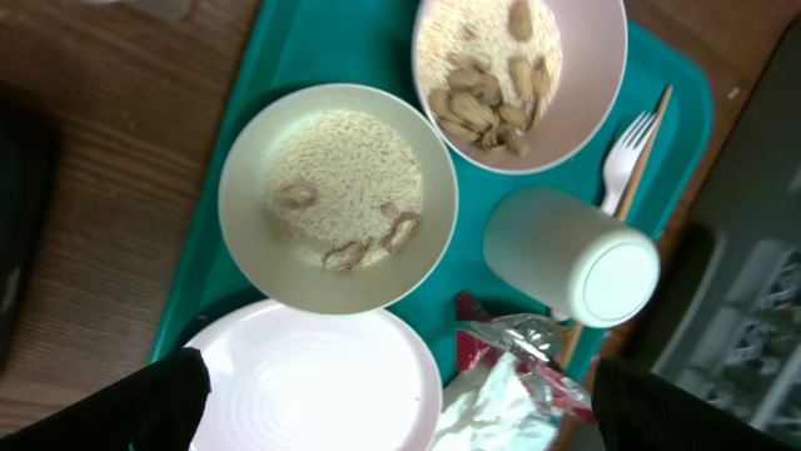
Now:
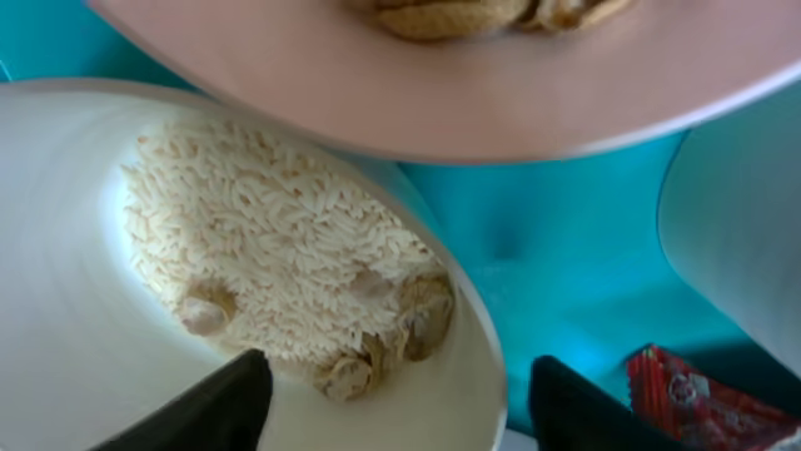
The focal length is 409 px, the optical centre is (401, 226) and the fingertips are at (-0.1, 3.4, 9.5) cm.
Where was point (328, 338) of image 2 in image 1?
[351, 232]
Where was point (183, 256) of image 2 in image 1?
[305, 166]
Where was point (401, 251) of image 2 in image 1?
[408, 199]
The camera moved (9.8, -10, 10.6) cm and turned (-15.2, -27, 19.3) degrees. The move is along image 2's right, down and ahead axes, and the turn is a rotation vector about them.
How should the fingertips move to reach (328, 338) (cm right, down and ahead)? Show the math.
Same point in image 1: (351, 232)
Lens distortion: small
Corrected for the turn = (351, 232) rotated by (15.2, 27, -19.3) degrees = (534, 102)
Disparity in y = 102 - 338 = -236 px
Pixels from centre = 102 - 226 = -124 px
Depth = (focal length * move down - pixels from centre * move ahead) / disparity = (409 * (-10) - (-124) * 10.6) / (-236) = (-4090 - (-1314.4)) / (-236) = -2775.6 / (-236) = 11.8 cm
Right of the camera = (x - centre x) * depth / focal length = (328 - 401) * 11.8 / 409 = -2.1 cm
Down from the camera = (y - centre y) * depth / focal length = (338 - 226) * 11.8 / 409 = 3.2 cm
Offset = (right, down, depth) - fingertips = (-2.1, 3.2, 11.8) - (-0.1, 3.4, 9.5) = (-2.0, -0.2, 2.3) cm
Would the fingertips close on that exact spot? no
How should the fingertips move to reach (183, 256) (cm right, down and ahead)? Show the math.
Same point in image 1: (305, 166)
Lens distortion: small
Corrected for the turn = (305, 166) rotated by (15.2, 27, -19.3) degrees = (464, 54)
Disparity in x = 464 - 183 = 281 px
Pixels from centre = 464 - 401 = 63 px
Depth = (focal length * move right - pixels from centre * move ahead) / disparity = (409 * 9.8 - 63 * 10.6) / 281 = (4008.2 - 667.8) / 281 = 3340.4 / 281 = 11.9 cm
Right of the camera = (x - centre x) * depth / focal length = (183 - 401) * 11.9 / 409 = -6.3 cm
Down from the camera = (y - centre y) * depth / focal length = (256 - 226) * 11.9 / 409 = 0.9 cm
Offset = (right, down, depth) - fingertips = (-6.3, 0.9, 11.9) - (-0.1, 3.4, 9.5) = (-6.2, -2.5, 2.4) cm
Would the fingertips close on that exact spot? no
